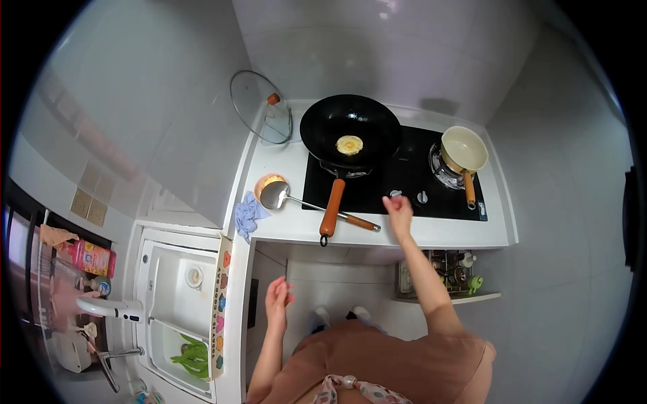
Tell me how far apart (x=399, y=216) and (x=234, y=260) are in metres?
0.514

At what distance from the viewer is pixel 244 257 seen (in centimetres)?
61.6

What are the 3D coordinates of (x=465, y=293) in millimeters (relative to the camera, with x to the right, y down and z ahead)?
(659, 356, 745)

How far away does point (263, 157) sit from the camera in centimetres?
75.0

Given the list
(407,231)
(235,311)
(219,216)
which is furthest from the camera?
(219,216)

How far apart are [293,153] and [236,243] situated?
1.246ft

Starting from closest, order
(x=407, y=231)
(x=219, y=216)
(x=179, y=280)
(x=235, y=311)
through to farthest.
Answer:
1. (x=407, y=231)
2. (x=235, y=311)
3. (x=219, y=216)
4. (x=179, y=280)

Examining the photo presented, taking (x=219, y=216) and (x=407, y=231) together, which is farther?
(x=219, y=216)

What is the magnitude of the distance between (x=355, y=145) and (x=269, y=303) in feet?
1.807

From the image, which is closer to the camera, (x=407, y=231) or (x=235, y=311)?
(x=407, y=231)

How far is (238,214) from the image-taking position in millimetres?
638

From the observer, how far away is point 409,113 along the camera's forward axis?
72.9 cm

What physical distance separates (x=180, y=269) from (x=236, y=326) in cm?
49.1

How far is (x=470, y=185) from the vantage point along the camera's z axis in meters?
0.526

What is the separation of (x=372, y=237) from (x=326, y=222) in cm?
22.5

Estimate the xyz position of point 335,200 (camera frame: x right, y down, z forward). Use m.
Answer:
(0.029, -0.040, 0.491)

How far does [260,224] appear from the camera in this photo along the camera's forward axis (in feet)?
2.146

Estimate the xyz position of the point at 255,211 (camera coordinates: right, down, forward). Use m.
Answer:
(-0.219, -0.017, 0.647)

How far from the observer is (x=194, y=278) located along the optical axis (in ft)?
2.667

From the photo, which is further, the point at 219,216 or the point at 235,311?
the point at 219,216

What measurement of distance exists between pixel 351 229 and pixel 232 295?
1.398 feet

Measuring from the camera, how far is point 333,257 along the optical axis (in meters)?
1.269

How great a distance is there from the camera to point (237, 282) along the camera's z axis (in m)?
0.585
